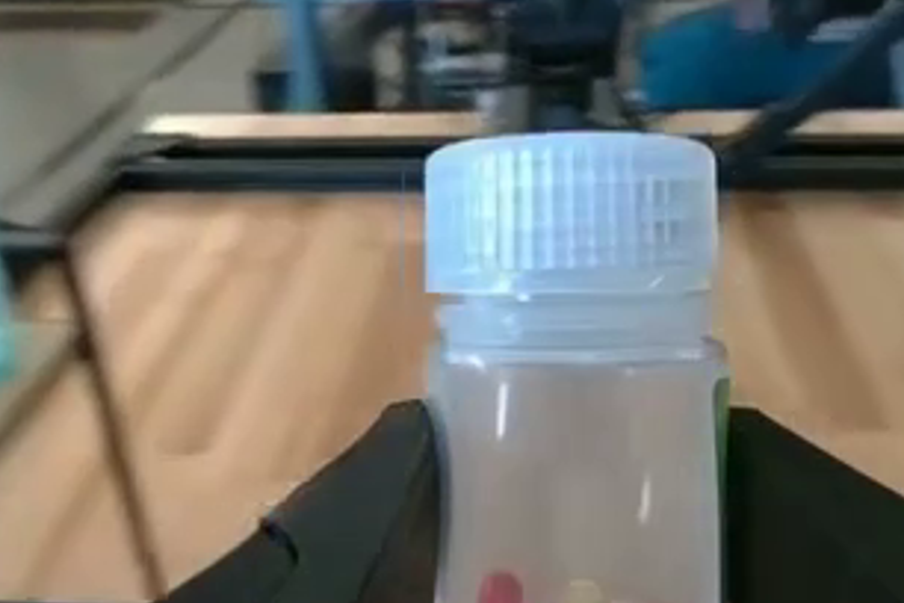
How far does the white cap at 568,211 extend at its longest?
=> It's about 1.2 inches long.
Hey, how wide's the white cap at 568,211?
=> Roughly 0.6 inches.
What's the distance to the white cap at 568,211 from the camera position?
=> 3.8 inches or so.
